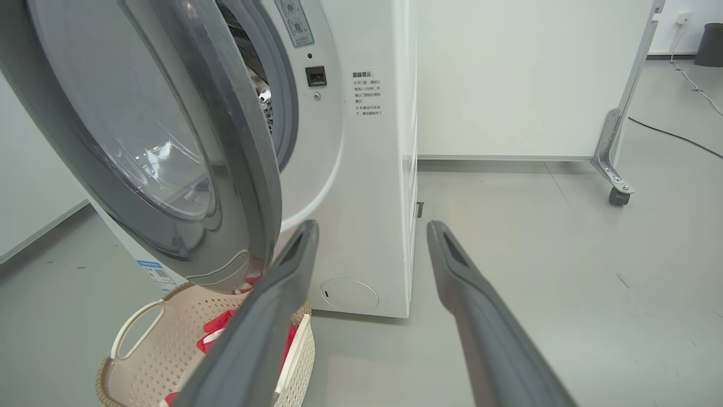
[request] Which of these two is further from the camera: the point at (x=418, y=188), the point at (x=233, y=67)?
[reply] The point at (x=418, y=188).
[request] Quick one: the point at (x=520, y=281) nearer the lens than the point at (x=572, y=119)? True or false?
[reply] True.
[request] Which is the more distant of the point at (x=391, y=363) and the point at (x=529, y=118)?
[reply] The point at (x=529, y=118).
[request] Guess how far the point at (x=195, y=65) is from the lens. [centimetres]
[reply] 14.5 cm.
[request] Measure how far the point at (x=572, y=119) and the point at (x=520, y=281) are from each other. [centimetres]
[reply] 53.4 cm.
